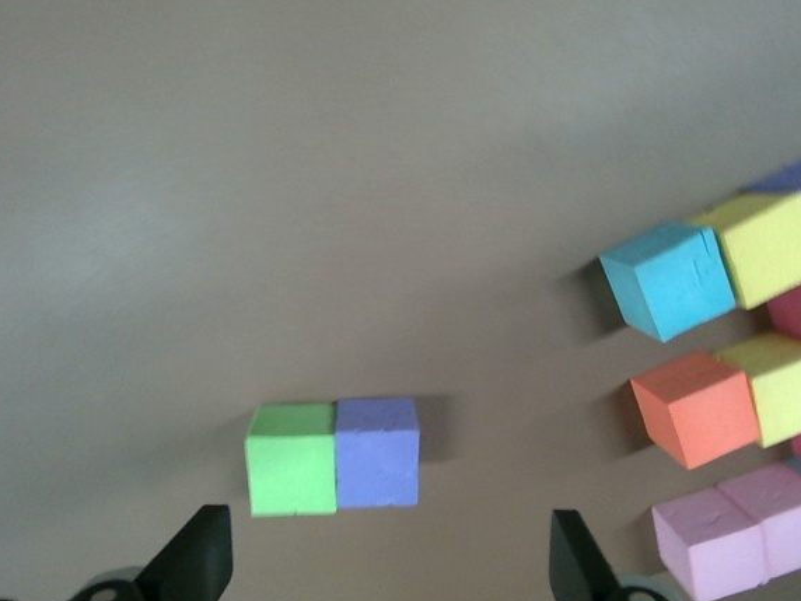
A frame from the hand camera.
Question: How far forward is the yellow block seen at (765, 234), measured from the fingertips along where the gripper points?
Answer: Roughly 0.215m

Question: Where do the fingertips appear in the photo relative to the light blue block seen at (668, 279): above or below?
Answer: Below

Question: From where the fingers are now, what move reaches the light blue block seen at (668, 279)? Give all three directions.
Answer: Right: 0.177m; up: 0.079m; forward: 0.216m

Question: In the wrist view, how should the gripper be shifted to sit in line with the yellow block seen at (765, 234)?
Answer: Right: 0.242m; up: 0.110m

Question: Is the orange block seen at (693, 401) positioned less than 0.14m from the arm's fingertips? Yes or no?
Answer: No

